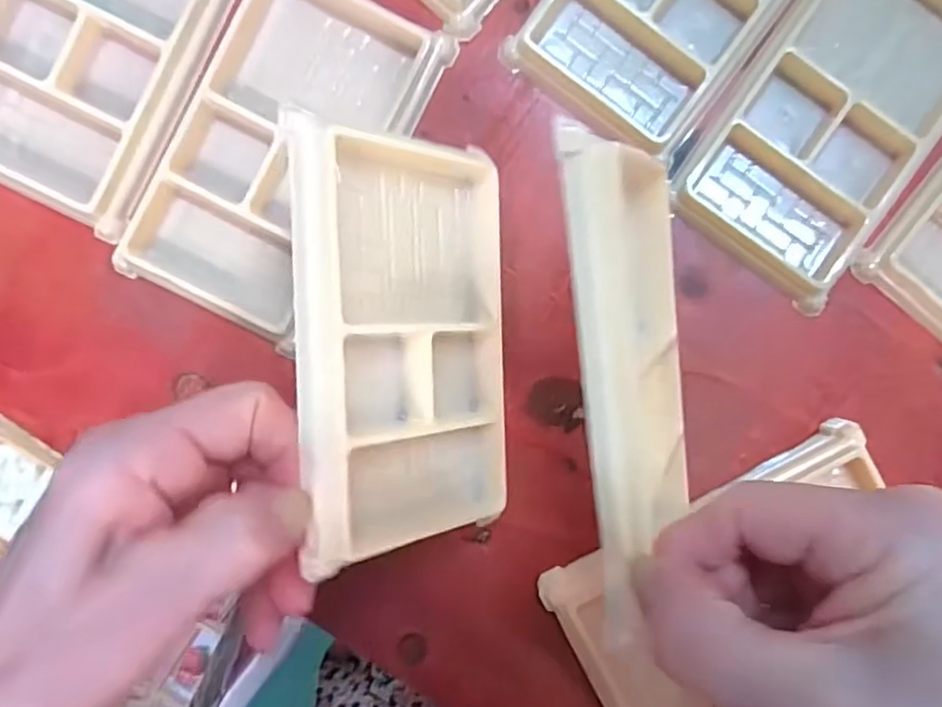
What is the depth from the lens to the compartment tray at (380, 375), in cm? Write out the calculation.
Edges: (300, 111), (318, 583)
True size across the line of sight ≈ 15.9 cm
Apparent size = √((318 - 300)² + (583 - 111)²) = 472 px
Focal length ≈ 650 px
Distance = focal length × true size / apparent size = 650 × 15.9 / 472 = 21.9 cm
